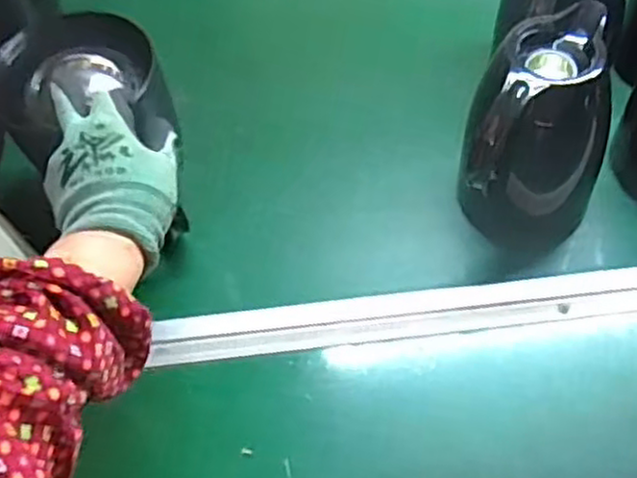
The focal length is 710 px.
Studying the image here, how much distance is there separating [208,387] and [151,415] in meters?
0.048

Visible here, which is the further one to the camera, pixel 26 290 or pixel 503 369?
pixel 503 369

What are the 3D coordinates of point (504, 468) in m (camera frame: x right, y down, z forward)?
(0.147, 0.179, 0.559)

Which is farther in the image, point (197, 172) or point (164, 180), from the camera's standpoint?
point (197, 172)

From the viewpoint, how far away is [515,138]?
0.571 m

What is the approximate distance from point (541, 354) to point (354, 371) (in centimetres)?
16.3

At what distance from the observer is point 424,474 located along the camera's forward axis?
0.562m

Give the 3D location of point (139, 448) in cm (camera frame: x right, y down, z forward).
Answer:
(-13.4, 15.8, 57.8)

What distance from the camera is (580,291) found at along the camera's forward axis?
2.091 ft

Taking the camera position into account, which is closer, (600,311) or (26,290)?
(26,290)

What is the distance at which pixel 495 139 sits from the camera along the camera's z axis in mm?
523

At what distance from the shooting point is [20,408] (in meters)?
0.377

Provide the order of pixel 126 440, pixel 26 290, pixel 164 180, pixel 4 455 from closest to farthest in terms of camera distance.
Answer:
pixel 4 455
pixel 26 290
pixel 164 180
pixel 126 440

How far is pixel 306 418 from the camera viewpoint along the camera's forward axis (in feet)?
1.941

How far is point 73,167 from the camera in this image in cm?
49.8

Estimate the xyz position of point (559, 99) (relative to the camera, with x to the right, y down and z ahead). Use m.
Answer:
(0.193, -0.111, 0.542)

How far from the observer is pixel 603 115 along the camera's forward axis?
563 millimetres

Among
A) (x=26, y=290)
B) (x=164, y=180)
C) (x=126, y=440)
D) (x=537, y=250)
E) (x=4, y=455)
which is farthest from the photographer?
(x=537, y=250)

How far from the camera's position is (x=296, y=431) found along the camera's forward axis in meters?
0.588

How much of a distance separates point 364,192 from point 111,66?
0.254 meters

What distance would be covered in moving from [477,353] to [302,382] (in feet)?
0.497

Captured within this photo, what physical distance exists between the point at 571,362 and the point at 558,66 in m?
0.252

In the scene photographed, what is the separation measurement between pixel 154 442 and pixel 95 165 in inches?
8.83
